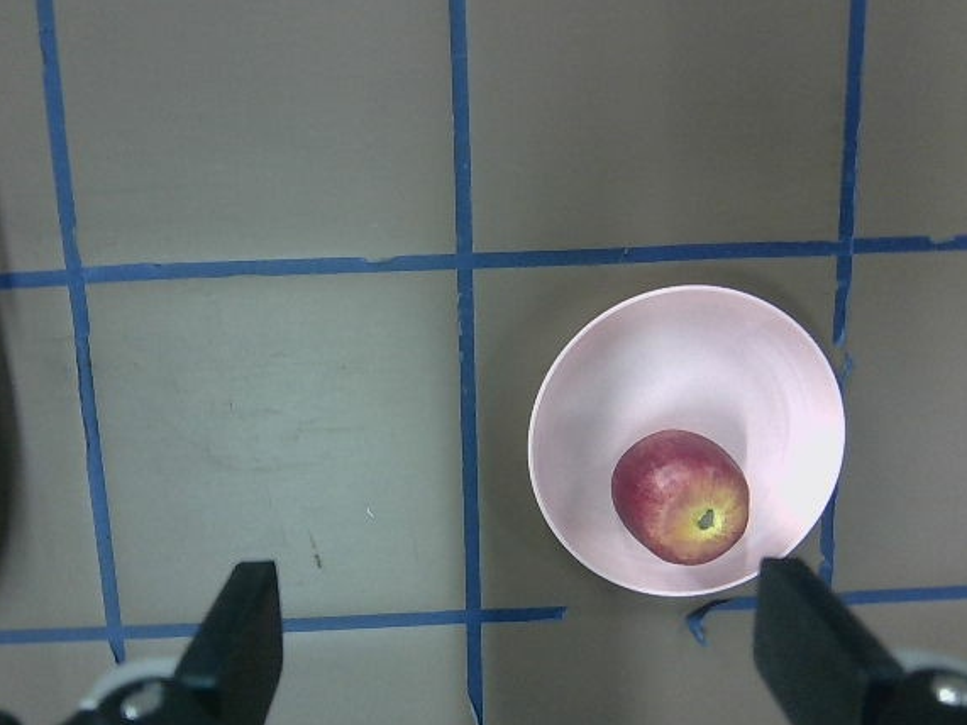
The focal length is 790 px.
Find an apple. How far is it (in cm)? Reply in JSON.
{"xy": [679, 495], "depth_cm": 44.6}
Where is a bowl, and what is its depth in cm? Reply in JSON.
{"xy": [707, 359], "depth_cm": 50.2}
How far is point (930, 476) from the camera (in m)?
0.527
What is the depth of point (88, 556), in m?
0.517
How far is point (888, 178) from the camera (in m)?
0.492
